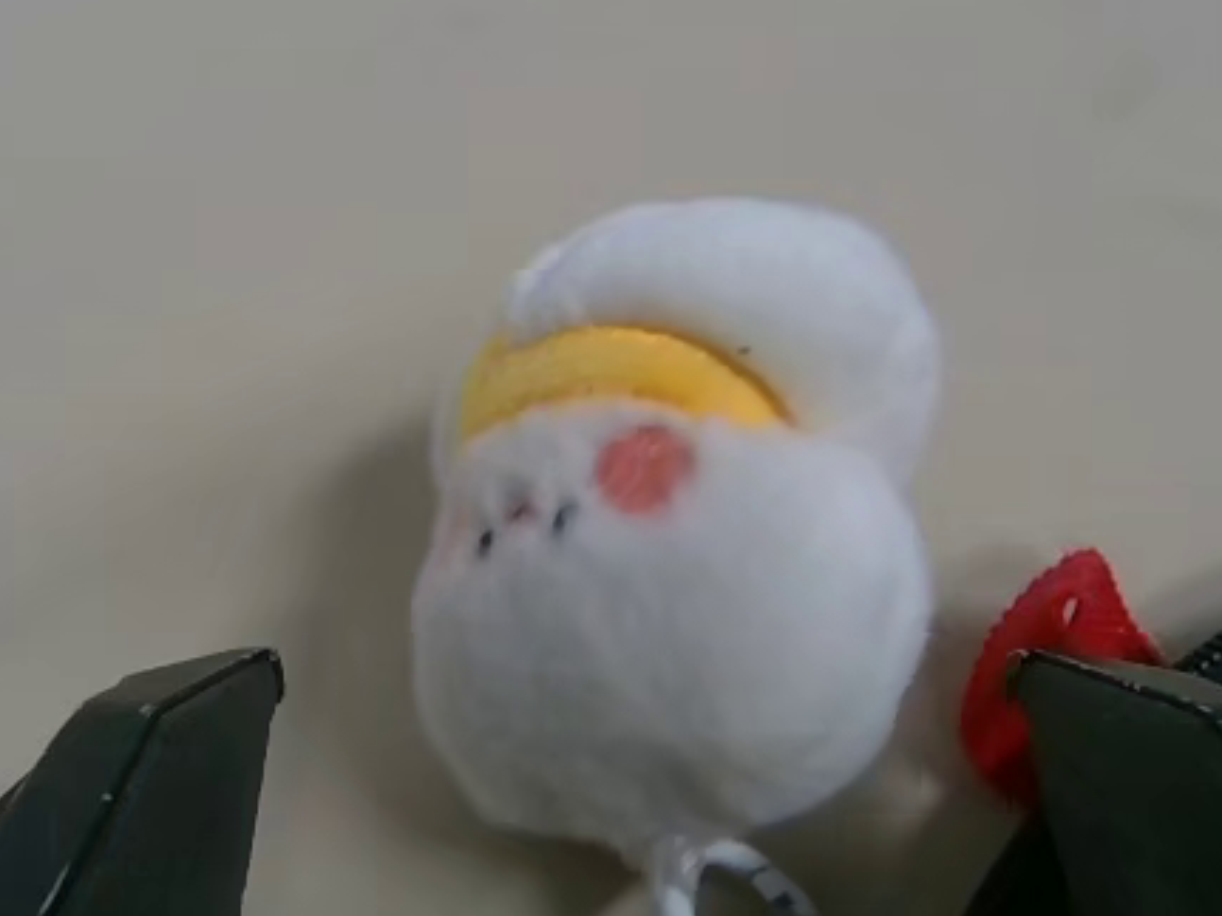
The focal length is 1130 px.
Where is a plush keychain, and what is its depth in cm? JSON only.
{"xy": [679, 554], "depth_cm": 9.5}
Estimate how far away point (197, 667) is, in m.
0.100
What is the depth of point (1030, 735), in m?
0.104
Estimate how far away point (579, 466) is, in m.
0.101
